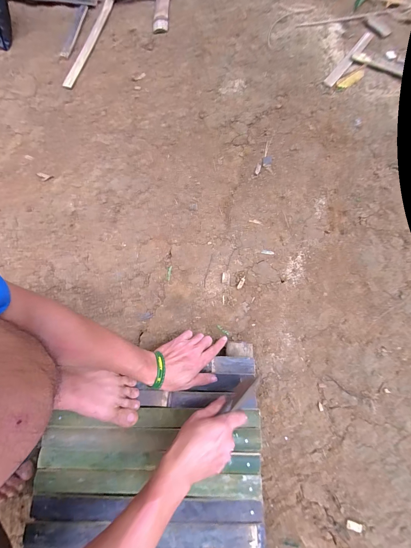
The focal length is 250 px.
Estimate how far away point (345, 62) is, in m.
0.775
